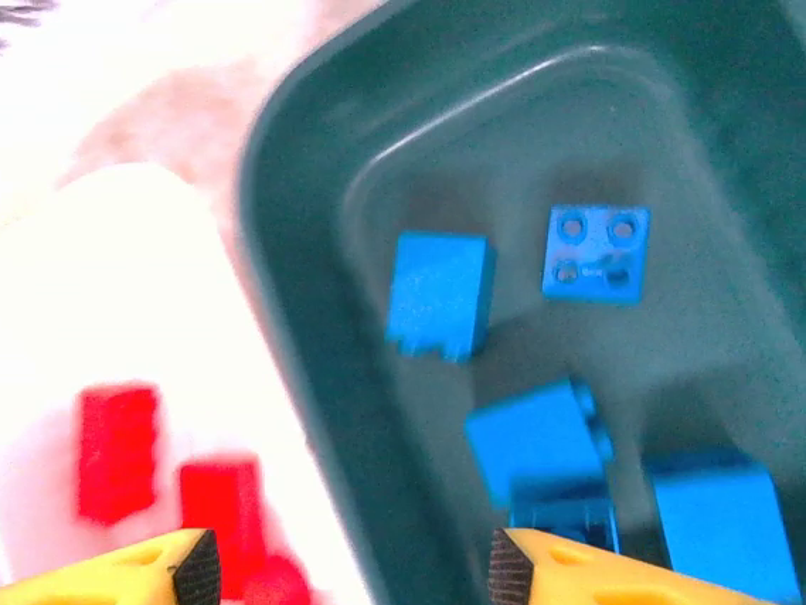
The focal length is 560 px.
[request] Would shifting the gripper slightly rightward, as seen by the camera, bring it nearer to the blue brick located at x=540, y=442?
[reply] yes
[request] From the camera's perspective, is 'to the right of the red lego located at x=118, y=414' a wrong description of where the blue brick located at x=540, y=442 is?
[reply] no
[request] Would swinging the camera left bring the red lego located at x=118, y=414 closer to the middle of the image?
[reply] yes
[request] If someone viewed this photo upside down, would the blue brick located at x=540, y=442 look lower than the blue lego located at x=442, y=269 to them?
[reply] no
